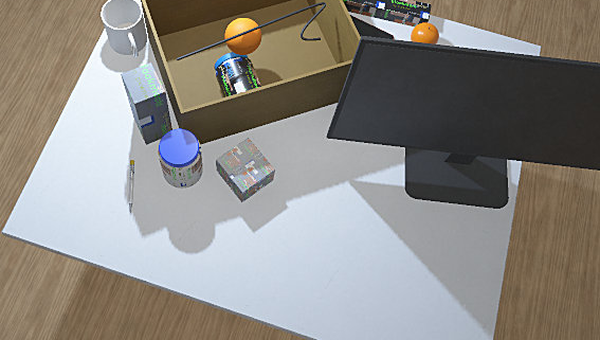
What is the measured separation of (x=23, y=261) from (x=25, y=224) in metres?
0.911

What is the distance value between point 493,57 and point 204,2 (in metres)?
0.679

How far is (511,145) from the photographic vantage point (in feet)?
4.144

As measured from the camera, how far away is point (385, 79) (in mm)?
1069

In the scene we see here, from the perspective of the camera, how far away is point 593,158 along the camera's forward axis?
4.223 ft

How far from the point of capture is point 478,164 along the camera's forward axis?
1.391 metres

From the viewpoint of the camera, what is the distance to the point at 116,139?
1.331 m

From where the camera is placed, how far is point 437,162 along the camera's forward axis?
1382 mm

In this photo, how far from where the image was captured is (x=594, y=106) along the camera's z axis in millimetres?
1101

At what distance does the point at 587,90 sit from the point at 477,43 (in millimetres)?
499

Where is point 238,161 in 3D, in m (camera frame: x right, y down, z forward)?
(-0.126, -0.017, 1.276)

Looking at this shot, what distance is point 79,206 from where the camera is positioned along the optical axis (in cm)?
126.7

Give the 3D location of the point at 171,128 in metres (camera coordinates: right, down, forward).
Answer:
(-0.275, -0.089, 1.324)

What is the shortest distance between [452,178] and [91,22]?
1.675m
